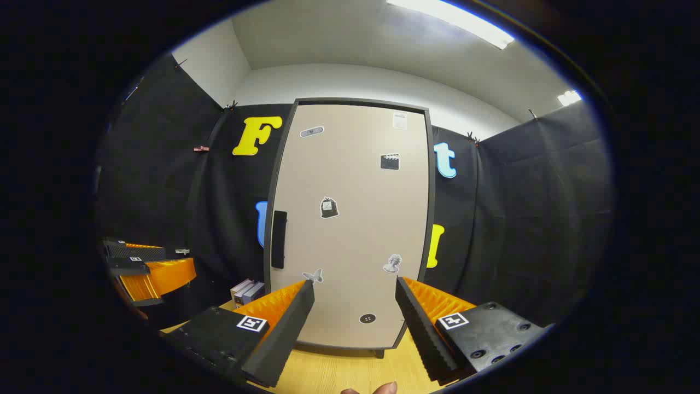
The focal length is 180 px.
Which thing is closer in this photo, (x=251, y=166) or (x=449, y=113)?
(x=251, y=166)

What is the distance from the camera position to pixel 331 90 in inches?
41.65

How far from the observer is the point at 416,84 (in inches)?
46.17

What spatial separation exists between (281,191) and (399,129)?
319 millimetres

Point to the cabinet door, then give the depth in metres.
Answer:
[350, 224], 0.353 metres

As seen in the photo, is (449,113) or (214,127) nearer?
(214,127)

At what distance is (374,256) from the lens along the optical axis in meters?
0.34

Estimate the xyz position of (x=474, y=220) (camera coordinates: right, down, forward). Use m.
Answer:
(0.799, 0.146, 0.928)

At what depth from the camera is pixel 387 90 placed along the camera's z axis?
44.21 inches

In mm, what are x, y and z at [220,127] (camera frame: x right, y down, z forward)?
(-799, -513, 768)

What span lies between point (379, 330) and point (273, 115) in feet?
4.02

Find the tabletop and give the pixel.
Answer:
(328, 372)

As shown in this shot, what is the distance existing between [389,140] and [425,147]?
0.09m

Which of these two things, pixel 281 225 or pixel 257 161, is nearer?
pixel 281 225

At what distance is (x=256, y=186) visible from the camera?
2.719 ft

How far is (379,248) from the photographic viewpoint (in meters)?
0.34

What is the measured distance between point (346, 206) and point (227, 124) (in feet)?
3.33

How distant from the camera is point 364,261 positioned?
34.1cm

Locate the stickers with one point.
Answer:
(328, 208)

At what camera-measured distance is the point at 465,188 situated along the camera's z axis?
37.78 inches

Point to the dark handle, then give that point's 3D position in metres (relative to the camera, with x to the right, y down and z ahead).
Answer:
(279, 238), at (-0.151, 0.091, 0.341)
